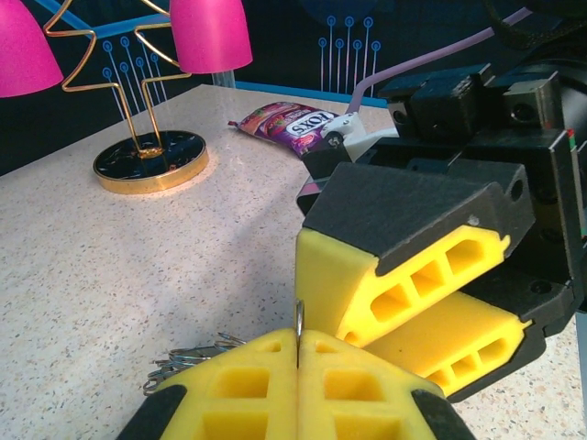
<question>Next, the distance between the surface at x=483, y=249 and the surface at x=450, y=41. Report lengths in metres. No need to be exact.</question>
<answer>about 0.63 metres</answer>
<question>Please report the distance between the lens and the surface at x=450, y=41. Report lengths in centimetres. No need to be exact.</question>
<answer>about 60 centimetres</answer>
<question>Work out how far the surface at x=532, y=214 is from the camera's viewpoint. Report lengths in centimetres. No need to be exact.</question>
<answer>about 10 centimetres</answer>
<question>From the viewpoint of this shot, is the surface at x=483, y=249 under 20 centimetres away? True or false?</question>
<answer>true</answer>
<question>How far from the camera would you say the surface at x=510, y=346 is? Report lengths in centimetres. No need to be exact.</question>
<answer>about 12 centimetres</answer>
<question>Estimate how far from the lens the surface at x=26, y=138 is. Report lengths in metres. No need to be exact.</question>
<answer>about 0.53 metres</answer>
